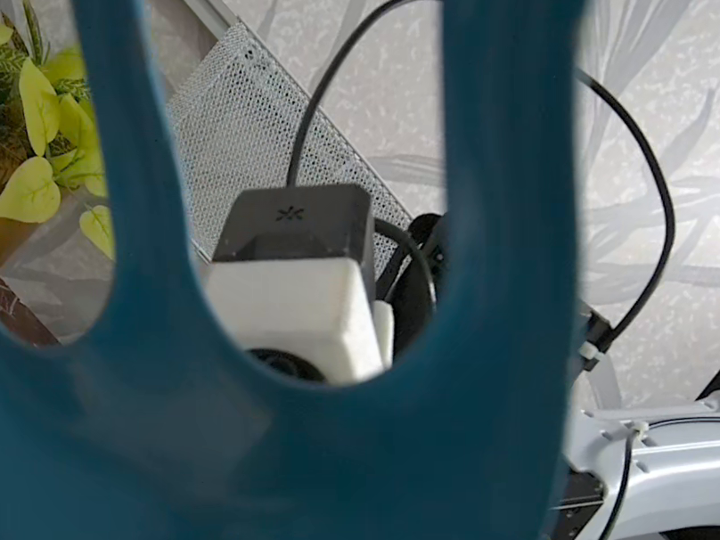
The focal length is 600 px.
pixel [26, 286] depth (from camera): 67 cm
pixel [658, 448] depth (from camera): 33 cm
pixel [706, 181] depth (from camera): 78 cm
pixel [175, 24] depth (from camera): 68 cm
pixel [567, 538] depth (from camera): 27 cm
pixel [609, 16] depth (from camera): 73 cm
